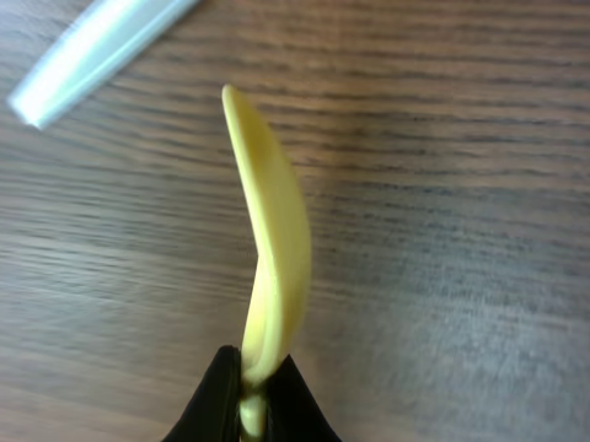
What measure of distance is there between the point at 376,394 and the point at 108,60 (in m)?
0.117

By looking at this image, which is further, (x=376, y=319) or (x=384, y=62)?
(x=376, y=319)

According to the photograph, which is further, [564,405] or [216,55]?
[564,405]

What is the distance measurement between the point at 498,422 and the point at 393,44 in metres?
0.110

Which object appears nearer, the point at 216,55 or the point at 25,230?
the point at 216,55

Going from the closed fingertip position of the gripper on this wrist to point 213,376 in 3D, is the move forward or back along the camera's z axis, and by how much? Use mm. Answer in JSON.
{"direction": "back", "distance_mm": 20}

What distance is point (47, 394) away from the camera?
134mm

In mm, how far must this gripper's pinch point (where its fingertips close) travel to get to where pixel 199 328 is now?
29

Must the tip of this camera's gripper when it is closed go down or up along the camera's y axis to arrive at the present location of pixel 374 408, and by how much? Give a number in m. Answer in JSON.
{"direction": "down", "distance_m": 0.023}

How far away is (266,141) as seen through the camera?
0.090 metres

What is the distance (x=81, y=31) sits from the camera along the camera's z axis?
8.6cm

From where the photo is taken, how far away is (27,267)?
113mm

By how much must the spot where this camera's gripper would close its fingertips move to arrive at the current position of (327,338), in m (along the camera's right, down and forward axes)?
(0.019, -0.001, 0.021)

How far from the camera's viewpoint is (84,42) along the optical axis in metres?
0.087

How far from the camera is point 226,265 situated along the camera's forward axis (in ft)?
0.354

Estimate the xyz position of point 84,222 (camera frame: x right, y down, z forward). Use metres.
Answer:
(-0.059, 0.001, 0.106)

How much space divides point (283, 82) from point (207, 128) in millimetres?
21

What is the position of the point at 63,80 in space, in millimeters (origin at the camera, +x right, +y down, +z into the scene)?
(-56, -34, 90)

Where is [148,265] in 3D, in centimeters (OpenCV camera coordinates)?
(-4.2, 1.3, 11.0)

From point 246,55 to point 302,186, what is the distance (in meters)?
0.032

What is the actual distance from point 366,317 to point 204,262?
4.7cm

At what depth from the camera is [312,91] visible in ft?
0.291

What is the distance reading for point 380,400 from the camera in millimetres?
123

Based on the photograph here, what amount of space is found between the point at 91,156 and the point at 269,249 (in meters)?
0.053

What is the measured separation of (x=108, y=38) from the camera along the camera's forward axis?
8.6 cm
